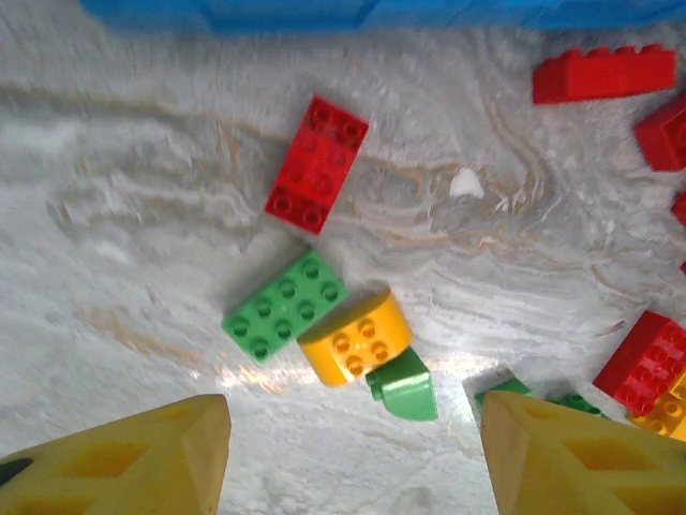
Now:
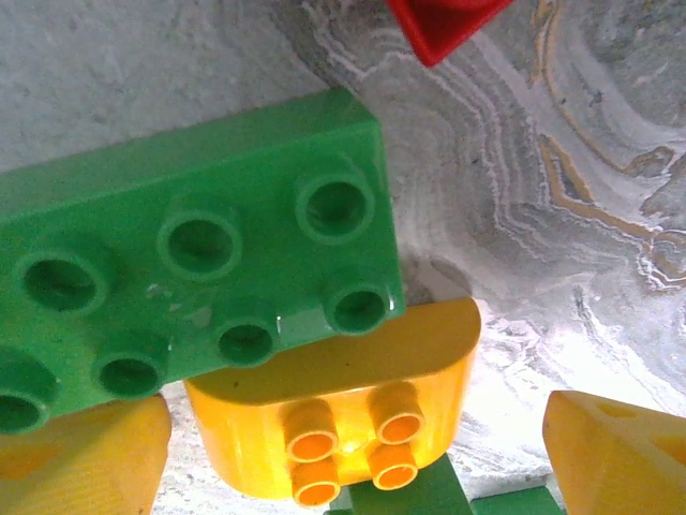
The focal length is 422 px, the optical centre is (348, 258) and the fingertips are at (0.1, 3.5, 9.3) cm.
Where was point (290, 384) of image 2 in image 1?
[329, 329]
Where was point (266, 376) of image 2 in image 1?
[321, 327]
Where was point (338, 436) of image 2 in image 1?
[349, 339]
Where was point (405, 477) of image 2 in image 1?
[385, 355]
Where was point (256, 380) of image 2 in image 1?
[318, 330]
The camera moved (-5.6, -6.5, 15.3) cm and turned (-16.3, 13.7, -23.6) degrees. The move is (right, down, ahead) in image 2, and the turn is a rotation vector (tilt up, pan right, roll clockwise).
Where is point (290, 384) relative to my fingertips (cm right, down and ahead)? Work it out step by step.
Match in image 1: (329, 329)
Lens distortion: small
With the camera's turn undone = (329, 329) rotated by (16.3, -13.7, 23.6) degrees = (224, 176)
Disparity in y = 176 - 384 = -208 px
Pixels from centre = 176 - 258 = -82 px
Depth = (focal length · move down - pixels from centre · move ahead) / disparity = (422 · (-6.5) - (-82) · 15.3) / (-208) = (-2743 - (-1254.6)) / (-208) = -1488.4 / (-208) = 7.2 cm
Right of the camera = (x - centre x) · depth / focal length = (290 - 348) · 7.2 / 422 = -1.0 cm
Down from the camera = (y - centre y) · depth / focal length = (384 - 258) · 7.2 / 422 = 2.1 cm
From the fingertips = (right, down, depth) - fingertips = (-1.0, 2.1, 7.2) - (0.1, 3.5, 9.3) = (-1.1, -1.4, -2.1) cm
Is that point where the fingertips would close? no
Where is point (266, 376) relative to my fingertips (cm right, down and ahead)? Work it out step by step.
Match in image 1: (321, 327)
Lens distortion: small
With the camera's turn undone = (321, 327) rotated by (16.3, -13.7, 23.6) degrees = (217, 170)
Disparity in y = 170 - 376 = -206 px
Pixels from centre = 170 - 258 = -88 px
Depth = (focal length · move down - pixels from centre · move ahead) / disparity = (422 · (-6.5) - (-88) · 15.3) / (-206) = (-2743 - (-1346.4)) / (-206) = -1396.6 / (-206) = 6.8 cm
Right of the camera = (x - centre x) · depth / focal length = (266 - 348) · 6.8 / 422 = -1.3 cm
Down from the camera = (y - centre y) · depth / focal length = (376 - 258) · 6.8 / 422 = 1.9 cm
From the fingertips = (right, down, depth) - fingertips = (-1.3, 1.9, 6.8) - (0.1, 3.5, 9.3) = (-1.4, -1.6, -2.5) cm
Is that point where the fingertips would close? no
